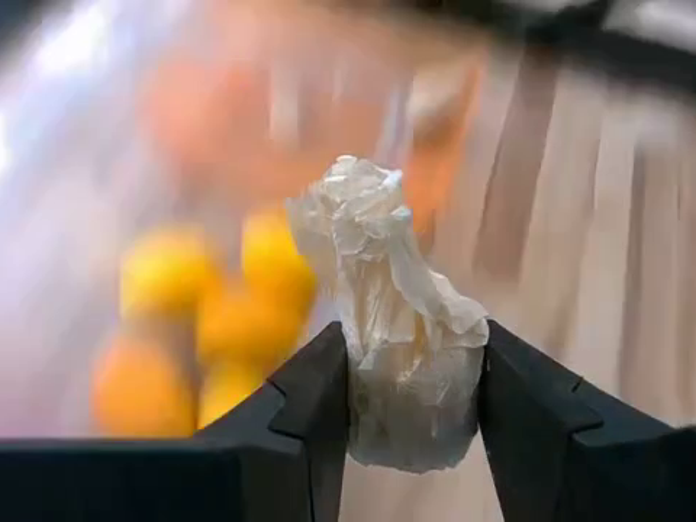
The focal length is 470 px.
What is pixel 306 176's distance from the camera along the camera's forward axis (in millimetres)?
410

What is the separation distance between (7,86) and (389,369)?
0.507 metres

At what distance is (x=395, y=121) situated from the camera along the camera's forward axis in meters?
0.448

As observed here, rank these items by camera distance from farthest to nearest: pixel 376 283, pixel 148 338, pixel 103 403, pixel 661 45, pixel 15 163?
pixel 661 45 > pixel 15 163 > pixel 148 338 > pixel 103 403 > pixel 376 283

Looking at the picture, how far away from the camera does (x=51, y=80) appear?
1.470 feet

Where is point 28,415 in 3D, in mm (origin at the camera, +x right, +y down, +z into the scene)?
(-207, 100, 311)

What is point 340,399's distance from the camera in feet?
0.288

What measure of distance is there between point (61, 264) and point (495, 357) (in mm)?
369

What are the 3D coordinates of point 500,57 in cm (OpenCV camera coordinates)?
(16.6, -22.0, 50.0)

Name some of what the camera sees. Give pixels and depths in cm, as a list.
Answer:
- garlic bulb (389, 248): 9.7 cm

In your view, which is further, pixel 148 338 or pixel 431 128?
pixel 431 128

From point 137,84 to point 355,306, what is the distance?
0.444 meters

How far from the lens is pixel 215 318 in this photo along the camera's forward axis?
0.293 m

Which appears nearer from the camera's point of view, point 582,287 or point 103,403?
point 103,403

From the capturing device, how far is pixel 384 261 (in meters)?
0.097

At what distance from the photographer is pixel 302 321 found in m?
0.326

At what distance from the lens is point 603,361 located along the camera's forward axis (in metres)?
0.346

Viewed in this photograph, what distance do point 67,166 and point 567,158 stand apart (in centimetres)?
44.8
